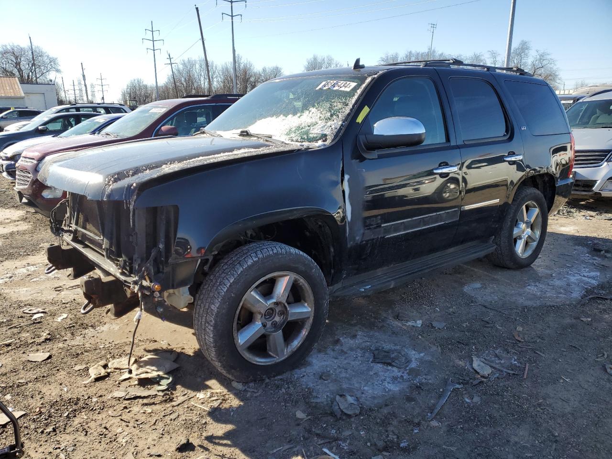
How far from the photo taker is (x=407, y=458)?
2232 millimetres

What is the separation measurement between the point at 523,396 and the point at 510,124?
8.69 feet

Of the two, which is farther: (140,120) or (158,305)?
(140,120)

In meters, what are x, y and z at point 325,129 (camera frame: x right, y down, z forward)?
(0.14, -0.70, 3.09)

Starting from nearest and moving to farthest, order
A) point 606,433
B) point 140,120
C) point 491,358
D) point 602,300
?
point 606,433, point 491,358, point 602,300, point 140,120

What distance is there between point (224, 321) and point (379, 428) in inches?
41.4

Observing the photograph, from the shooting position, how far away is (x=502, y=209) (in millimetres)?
4340

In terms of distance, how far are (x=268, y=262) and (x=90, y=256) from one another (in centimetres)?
119

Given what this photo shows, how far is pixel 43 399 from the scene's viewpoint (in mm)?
2670

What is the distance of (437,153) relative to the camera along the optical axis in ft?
11.6

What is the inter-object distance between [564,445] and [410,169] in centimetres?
197

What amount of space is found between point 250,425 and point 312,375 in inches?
23.1

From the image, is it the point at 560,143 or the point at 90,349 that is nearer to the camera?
the point at 90,349

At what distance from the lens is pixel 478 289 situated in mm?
4445

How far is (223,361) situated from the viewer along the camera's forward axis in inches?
102

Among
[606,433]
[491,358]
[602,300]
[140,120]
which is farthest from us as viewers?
[140,120]

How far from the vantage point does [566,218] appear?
7523 millimetres

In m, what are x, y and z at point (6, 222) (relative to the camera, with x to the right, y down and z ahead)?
(-4.74, -0.12, 6.97)

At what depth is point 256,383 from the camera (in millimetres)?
2832

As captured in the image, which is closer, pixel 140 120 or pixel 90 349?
pixel 90 349

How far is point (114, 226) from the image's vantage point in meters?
2.51

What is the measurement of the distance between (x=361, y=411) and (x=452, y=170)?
2.05m

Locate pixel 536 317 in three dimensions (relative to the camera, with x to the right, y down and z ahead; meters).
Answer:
(2.01, 0.77, 3.83)
